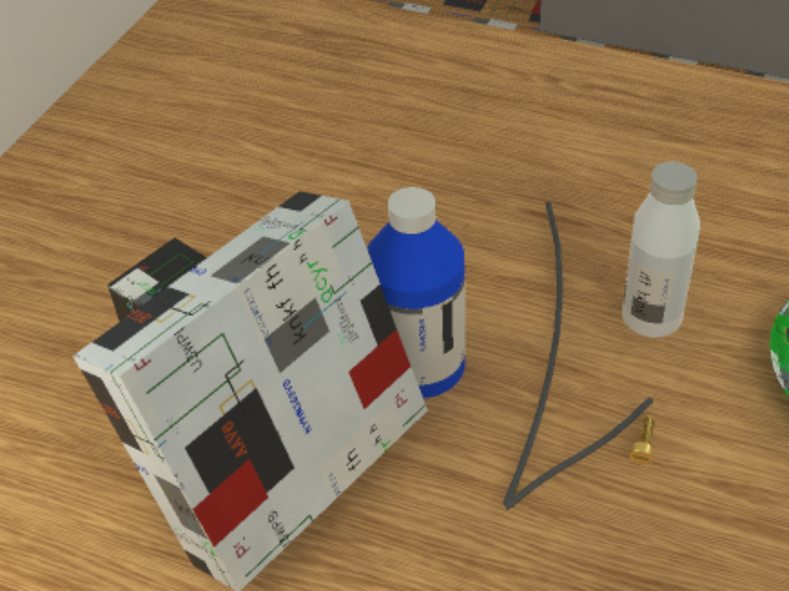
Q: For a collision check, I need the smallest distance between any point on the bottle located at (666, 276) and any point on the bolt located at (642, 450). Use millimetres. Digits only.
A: 83
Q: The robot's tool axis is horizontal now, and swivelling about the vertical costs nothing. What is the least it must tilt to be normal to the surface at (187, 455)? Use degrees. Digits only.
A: 19
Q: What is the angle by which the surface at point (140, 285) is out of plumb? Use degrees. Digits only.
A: 90
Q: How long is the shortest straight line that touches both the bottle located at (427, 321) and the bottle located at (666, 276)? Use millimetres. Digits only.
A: 124
